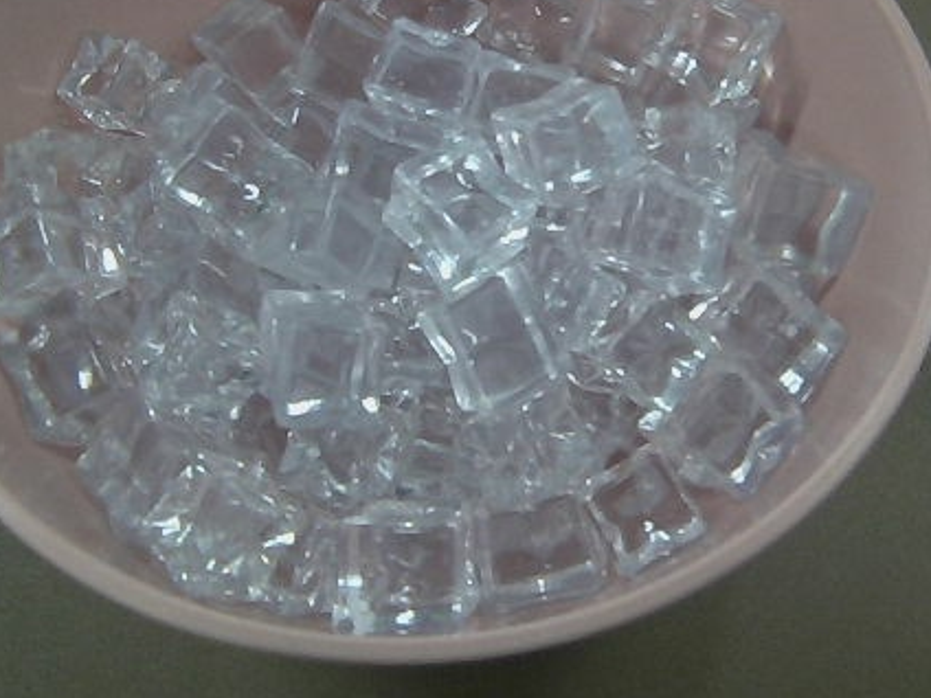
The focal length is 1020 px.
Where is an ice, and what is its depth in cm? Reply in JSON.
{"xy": [565, 141], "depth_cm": 22.6}
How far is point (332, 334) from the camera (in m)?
0.211
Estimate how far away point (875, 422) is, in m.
0.168
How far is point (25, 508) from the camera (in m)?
0.158
